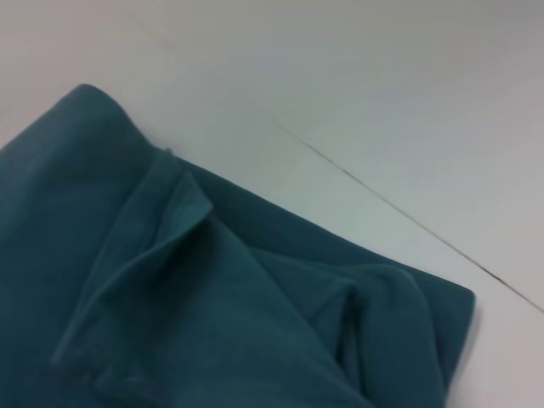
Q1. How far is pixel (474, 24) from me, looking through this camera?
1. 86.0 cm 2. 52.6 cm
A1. 2

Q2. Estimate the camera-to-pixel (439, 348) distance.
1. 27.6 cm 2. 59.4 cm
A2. 1

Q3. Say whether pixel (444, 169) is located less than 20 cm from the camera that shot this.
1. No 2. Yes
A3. 1

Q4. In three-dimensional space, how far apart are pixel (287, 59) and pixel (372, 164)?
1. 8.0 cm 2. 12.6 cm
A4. 2

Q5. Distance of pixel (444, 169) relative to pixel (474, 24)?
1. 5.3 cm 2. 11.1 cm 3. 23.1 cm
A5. 3

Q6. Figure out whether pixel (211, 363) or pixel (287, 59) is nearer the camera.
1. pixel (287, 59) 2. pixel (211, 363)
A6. 2

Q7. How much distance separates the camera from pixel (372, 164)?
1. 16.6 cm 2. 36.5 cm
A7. 2

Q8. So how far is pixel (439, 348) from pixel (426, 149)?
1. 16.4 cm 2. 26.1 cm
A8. 1

